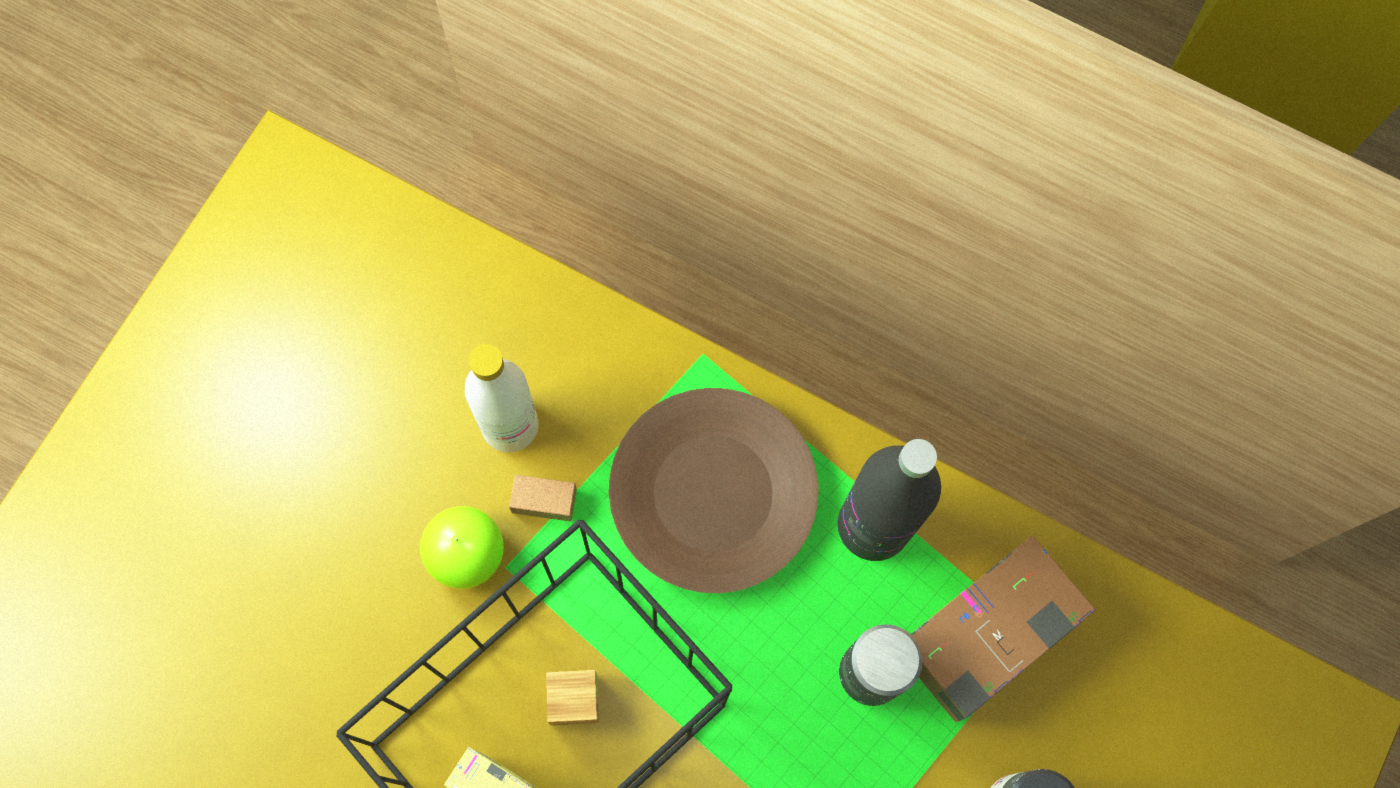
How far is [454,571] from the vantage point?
1.55 meters

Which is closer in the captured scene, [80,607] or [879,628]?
[879,628]

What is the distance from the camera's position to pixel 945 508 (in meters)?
1.65

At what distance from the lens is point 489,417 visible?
1520mm

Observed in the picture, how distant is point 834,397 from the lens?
2435 mm

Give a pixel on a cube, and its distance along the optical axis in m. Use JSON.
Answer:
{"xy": [572, 697], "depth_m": 1.539}

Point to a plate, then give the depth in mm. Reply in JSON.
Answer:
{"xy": [713, 490], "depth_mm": 1642}

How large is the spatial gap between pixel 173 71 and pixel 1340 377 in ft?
5.96

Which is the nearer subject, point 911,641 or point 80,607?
point 911,641

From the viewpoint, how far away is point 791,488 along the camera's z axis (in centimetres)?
163.6

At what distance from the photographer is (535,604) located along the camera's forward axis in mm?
1604

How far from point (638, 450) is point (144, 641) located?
0.53m

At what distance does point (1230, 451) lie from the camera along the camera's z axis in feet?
6.81

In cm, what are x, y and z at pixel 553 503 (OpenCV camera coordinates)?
(-14.7, 11.0, 160.6)

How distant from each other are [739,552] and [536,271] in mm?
373

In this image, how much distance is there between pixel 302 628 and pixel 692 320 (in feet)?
3.31

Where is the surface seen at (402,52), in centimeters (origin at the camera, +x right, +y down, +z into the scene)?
(-48.0, -55.1, 257.7)

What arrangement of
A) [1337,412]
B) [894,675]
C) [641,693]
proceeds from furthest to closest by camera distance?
[1337,412] → [641,693] → [894,675]

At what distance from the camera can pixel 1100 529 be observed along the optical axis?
2.39 metres
